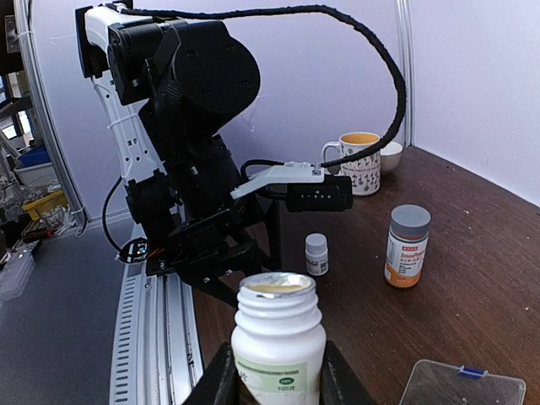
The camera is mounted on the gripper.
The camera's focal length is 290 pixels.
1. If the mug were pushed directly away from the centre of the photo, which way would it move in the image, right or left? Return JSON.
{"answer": "right"}
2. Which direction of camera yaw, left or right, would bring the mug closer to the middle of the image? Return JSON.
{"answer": "right"}
